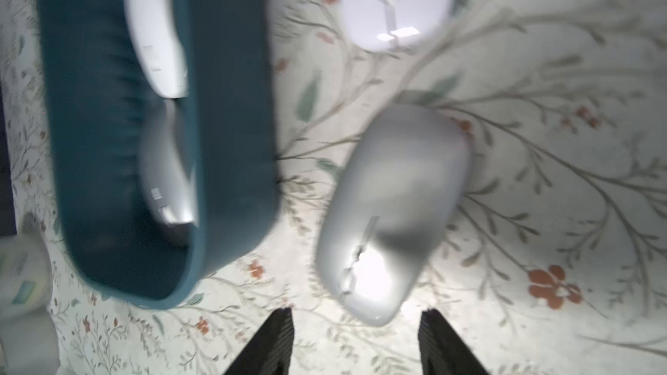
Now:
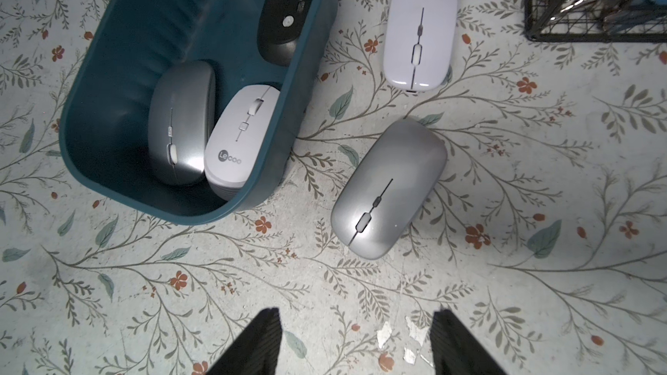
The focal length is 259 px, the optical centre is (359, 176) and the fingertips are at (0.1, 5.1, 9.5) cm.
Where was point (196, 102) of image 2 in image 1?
[165, 154]
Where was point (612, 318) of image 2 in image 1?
out of view
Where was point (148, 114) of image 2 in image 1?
[140, 183]
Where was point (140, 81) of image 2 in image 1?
[117, 152]
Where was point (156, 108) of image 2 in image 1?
[143, 173]
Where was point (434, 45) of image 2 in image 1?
out of view
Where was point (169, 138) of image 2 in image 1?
[158, 201]
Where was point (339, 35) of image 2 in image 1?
out of view
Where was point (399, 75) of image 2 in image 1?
[367, 31]
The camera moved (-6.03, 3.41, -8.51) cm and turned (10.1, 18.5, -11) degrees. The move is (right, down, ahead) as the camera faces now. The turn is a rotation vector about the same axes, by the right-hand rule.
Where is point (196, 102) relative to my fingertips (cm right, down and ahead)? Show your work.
Match in image 1: (165, 154)
Lens distortion: small
With the camera's turn undone = (165, 154) rotated by (-10.1, -18.5, 11) degrees = (-2, 140)
Disparity in x = -2 - 196 = -198 px
Pixels from centre = -2 - 359 = -361 px
Depth = (focal length * move right - pixels from centre * move ahead) / disparity = (259 * (-6.03) - (-361) * (-8.51)) / (-198) = (-1561.77 - 3072.11) / (-198) = -4633.88 / (-198) = 23.4 cm
Right of the camera ≈ -14.7 cm
Down from the camera ≈ -6.2 cm
From the fingertips = (right, down, depth) - fingertips = (-14.7, -6.2, 23.4) - (0.1, 5.1, 9.5) = (-14.8, -11.3, 13.9) cm
Would closing now pinch that exact spot? no
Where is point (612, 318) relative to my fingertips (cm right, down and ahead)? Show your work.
Match in image 1: out of view, so can't triangulate
Depth by eye ≈ 19.0 cm
Right of the camera ≈ 18.6 cm
Down from the camera ≈ 9.7 cm
From the fingertips = (right, down, depth) - fingertips = (18.6, 9.7, 19.0) - (0.1, 5.1, 9.5) = (18.5, 4.6, 9.5) cm
Would closing now pinch that exact spot? no
